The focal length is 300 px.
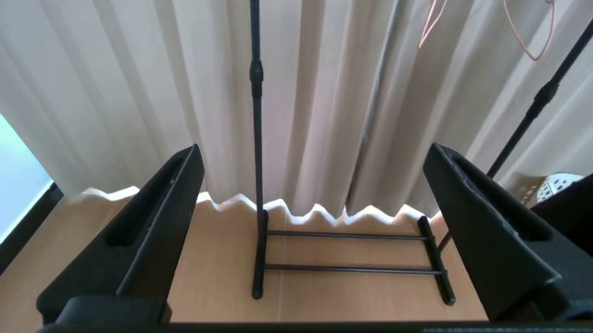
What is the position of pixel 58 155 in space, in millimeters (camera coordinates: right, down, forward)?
(-1000, -41, 1278)

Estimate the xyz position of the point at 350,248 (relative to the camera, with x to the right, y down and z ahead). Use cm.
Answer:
(25.0, 36.7, 134.1)

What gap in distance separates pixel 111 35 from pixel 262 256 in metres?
0.947

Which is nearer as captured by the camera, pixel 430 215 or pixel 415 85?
pixel 415 85

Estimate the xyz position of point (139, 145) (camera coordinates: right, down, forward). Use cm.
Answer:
(-64.2, -8.3, 125.6)

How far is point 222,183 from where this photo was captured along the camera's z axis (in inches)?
54.24

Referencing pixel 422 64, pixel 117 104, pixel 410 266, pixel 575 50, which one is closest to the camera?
pixel 575 50

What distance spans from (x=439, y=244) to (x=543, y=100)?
0.704 m

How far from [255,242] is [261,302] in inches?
10.51

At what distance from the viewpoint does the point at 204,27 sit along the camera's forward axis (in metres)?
0.883

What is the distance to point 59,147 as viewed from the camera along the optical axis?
124.5 cm

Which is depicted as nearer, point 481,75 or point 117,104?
point 481,75

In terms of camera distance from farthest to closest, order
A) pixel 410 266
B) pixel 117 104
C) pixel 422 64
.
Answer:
pixel 410 266
pixel 117 104
pixel 422 64

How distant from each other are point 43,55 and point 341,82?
967 mm

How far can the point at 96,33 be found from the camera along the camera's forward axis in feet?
3.005

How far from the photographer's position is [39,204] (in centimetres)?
135.6

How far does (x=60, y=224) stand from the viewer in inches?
53.68

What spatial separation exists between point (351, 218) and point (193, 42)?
1.014 meters

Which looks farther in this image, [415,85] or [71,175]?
[71,175]

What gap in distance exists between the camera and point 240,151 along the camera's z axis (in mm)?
1254

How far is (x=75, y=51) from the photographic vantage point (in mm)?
957

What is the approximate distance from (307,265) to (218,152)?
0.596 meters

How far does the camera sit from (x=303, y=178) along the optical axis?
1262 millimetres
